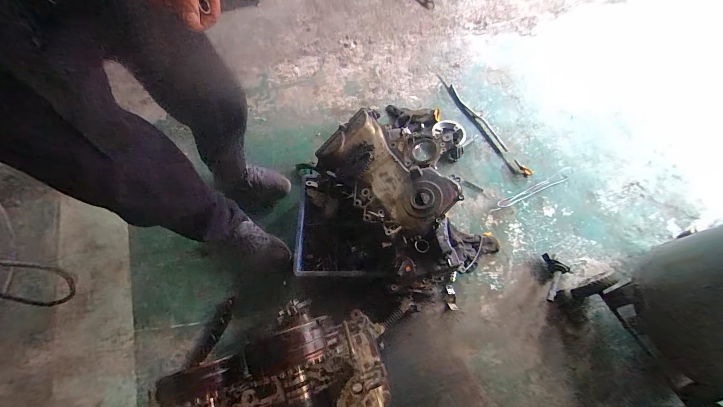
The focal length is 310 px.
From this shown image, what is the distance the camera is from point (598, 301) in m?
0.838

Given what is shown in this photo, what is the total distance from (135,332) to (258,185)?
53.7 cm

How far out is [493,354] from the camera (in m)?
0.830

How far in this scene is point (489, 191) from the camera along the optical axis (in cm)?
101.9

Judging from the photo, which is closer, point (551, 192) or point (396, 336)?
point (396, 336)

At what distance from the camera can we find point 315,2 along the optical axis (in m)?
1.494

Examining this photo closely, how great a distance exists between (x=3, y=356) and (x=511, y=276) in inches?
55.98

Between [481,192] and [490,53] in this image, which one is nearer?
[481,192]

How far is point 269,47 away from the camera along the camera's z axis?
1349 millimetres

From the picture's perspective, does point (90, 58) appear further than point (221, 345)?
No

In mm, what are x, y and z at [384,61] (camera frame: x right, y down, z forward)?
(97, -607, 1323)

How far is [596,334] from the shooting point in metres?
0.817

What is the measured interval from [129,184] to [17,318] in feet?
2.731

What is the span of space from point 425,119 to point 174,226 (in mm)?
883

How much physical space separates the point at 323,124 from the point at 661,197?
3.725 feet

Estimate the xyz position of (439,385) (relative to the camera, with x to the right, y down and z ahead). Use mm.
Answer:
(200, 466, 794)

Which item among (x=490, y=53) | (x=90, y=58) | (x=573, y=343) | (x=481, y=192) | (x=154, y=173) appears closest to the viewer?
(x=90, y=58)

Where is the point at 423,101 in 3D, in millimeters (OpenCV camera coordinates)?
(240, -395, 1202)

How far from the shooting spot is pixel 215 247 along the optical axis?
95.3cm

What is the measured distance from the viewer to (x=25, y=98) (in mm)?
349

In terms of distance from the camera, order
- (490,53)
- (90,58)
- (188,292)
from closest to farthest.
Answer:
(90,58) → (188,292) → (490,53)

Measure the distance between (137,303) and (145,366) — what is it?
0.595ft

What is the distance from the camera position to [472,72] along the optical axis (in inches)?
50.71
